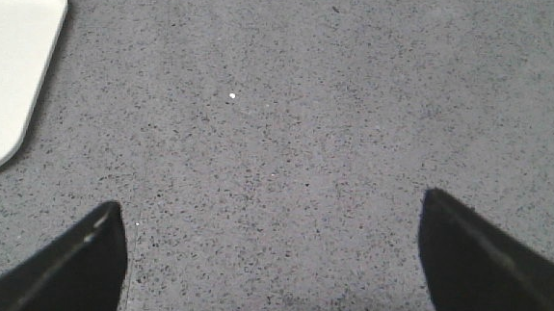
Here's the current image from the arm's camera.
(1) Is the plate located at [2, 65] at a distance of less than 24cm from the tips of the gripper fingers? (Y/N)
Solution: N
